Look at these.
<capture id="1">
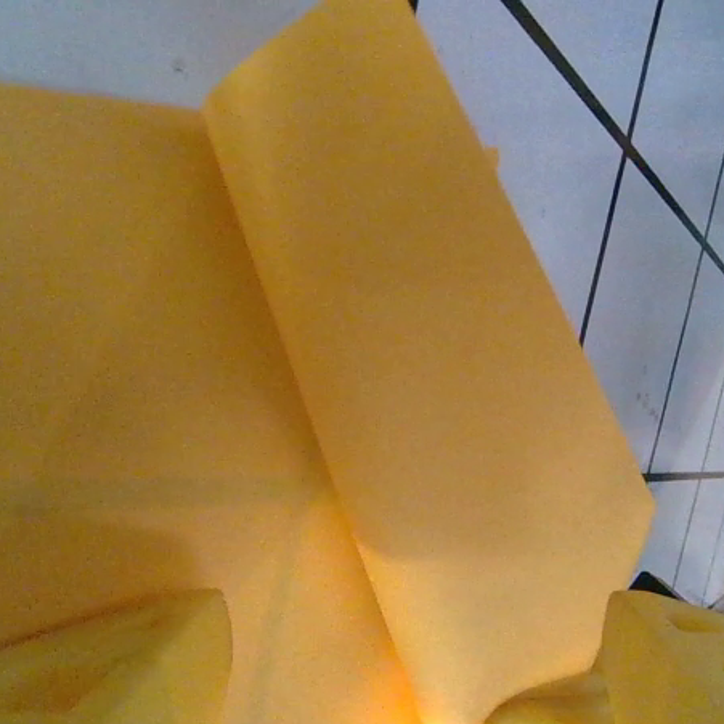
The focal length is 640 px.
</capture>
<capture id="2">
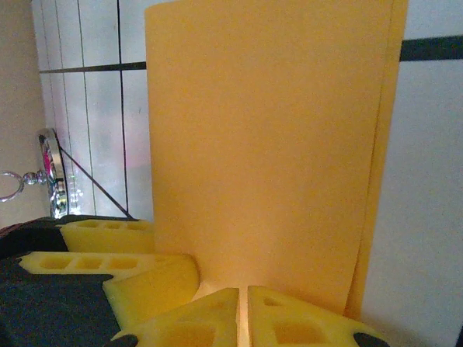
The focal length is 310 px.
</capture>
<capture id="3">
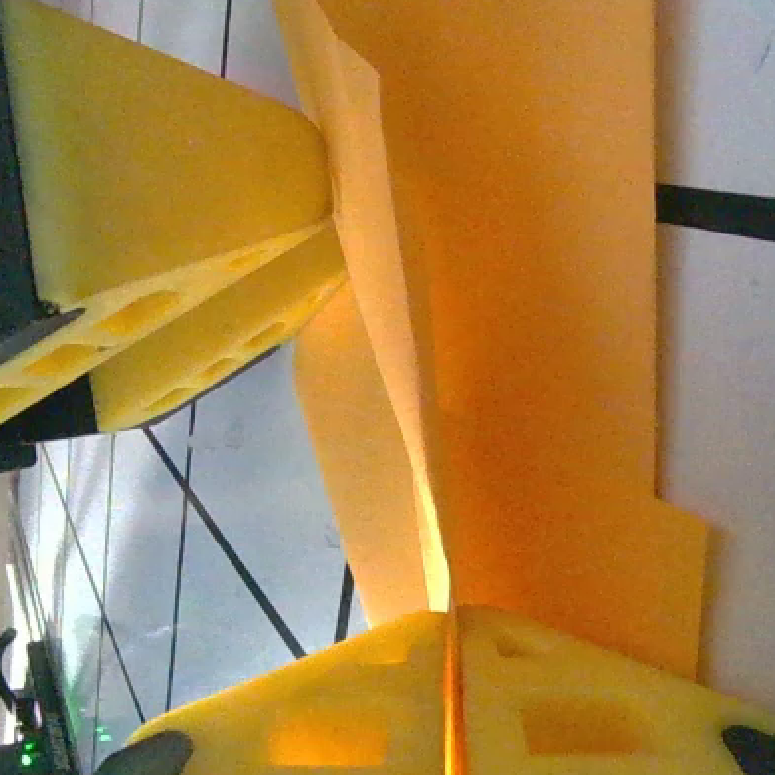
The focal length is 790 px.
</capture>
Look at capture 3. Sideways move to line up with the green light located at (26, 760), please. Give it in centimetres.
21.3 left
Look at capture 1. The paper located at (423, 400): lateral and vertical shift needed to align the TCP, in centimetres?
0.1 right and 3.1 up
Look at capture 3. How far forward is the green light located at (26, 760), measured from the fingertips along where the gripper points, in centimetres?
19.8
